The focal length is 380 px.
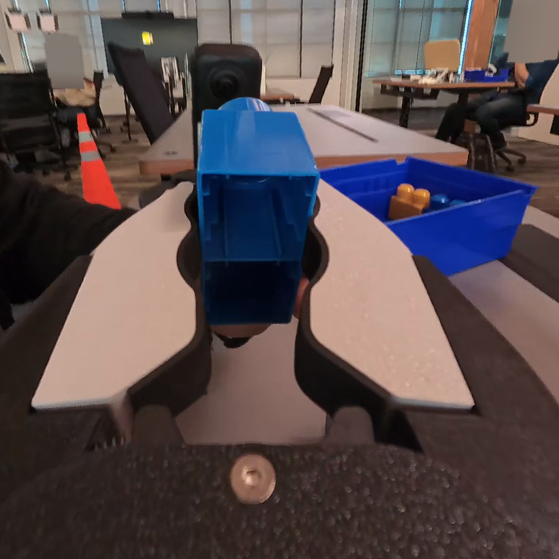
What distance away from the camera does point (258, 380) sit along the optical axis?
34.6 centimetres

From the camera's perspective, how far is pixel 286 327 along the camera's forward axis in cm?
40.8

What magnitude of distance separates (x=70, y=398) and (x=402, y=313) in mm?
63

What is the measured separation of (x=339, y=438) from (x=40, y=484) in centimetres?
4.1

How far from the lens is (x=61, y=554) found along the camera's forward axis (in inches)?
1.89

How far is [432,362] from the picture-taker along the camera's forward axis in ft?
0.24

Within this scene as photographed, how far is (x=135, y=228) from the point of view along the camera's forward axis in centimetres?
9.9

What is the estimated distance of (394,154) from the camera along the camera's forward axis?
2.783 ft

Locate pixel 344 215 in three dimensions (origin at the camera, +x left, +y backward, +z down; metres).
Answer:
(-0.018, -0.107, -0.019)

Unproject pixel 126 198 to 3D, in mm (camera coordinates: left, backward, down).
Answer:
(1262, -2964, -683)

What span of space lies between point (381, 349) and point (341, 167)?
21.38 inches

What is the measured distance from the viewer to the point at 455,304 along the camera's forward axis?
85mm

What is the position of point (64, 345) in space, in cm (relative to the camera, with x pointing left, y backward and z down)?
(4.1, -7.2, 1.1)

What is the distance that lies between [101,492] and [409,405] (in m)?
0.05

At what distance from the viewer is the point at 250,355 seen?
0.37 metres

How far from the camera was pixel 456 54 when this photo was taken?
284.1cm

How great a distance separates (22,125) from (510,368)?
378.5 cm
